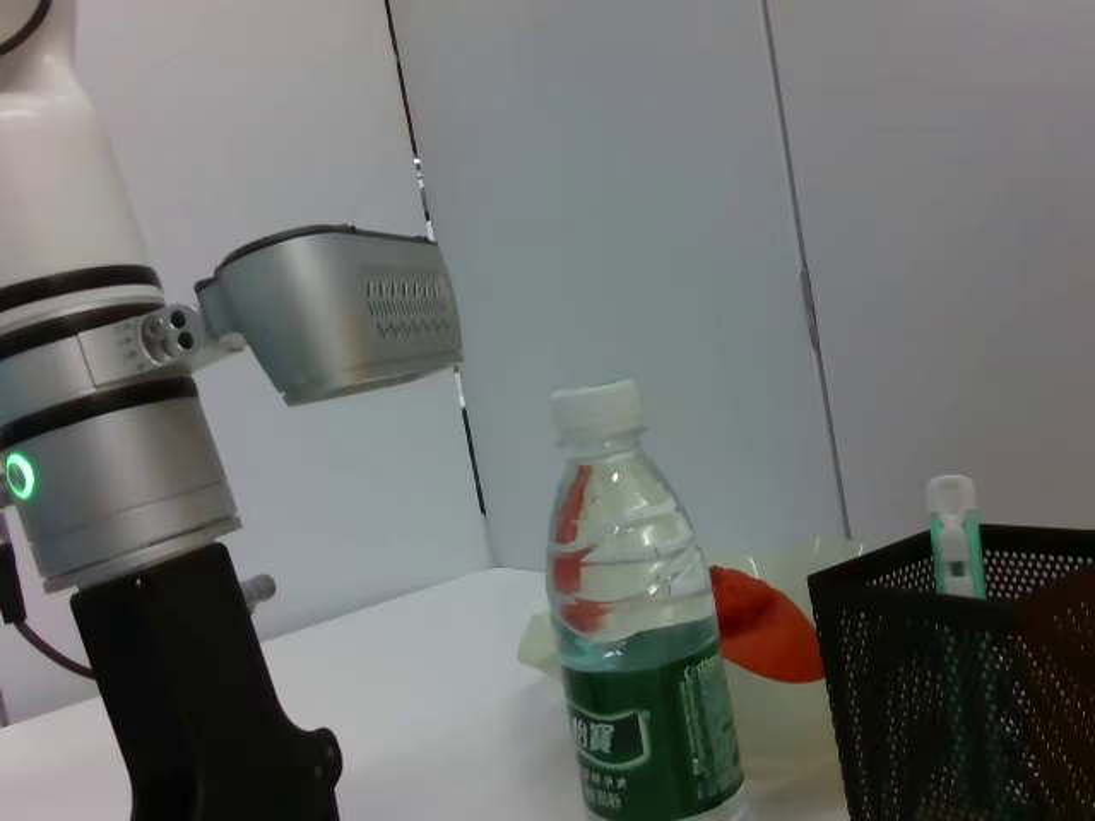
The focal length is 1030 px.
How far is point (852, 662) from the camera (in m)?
0.32
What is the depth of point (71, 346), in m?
0.30
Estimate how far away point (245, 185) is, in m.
0.83
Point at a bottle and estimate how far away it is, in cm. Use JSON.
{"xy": [642, 650], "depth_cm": 35.0}
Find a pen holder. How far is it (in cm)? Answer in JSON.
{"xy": [958, 686], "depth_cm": 28.5}
